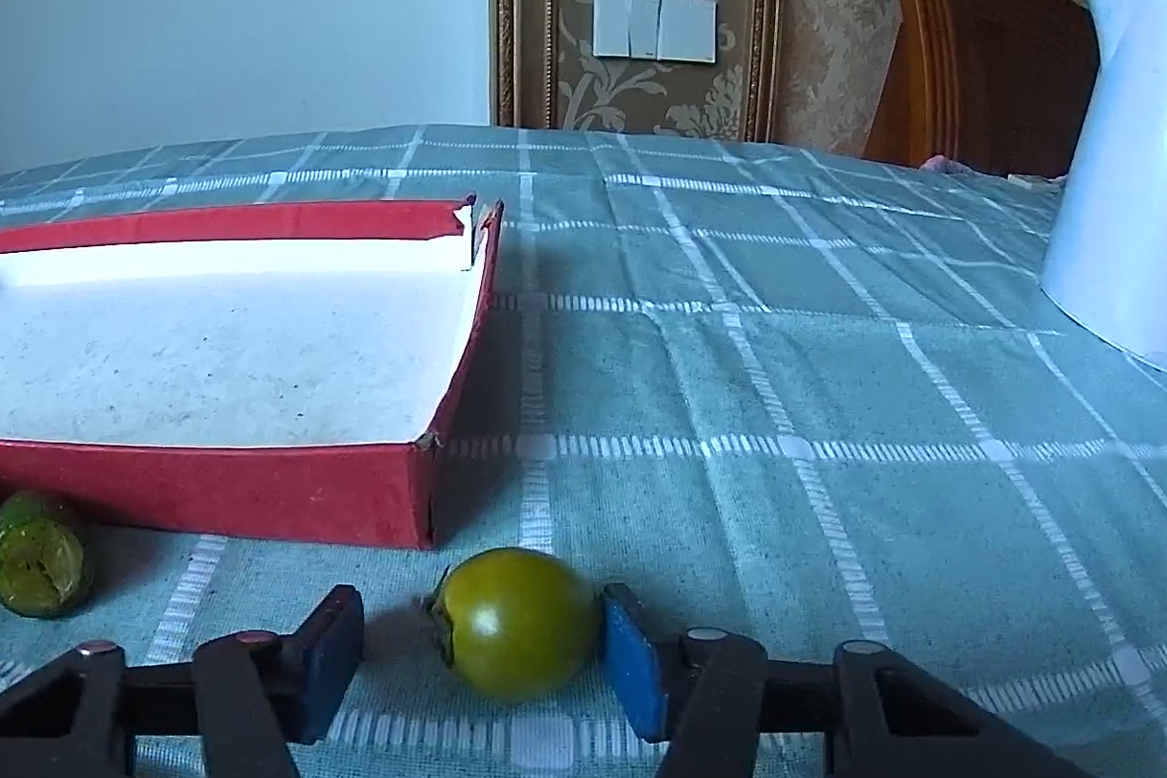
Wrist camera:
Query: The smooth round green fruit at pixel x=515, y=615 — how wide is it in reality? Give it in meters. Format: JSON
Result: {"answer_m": 0.032}
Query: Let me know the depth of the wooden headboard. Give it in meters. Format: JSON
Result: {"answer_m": 0.822}
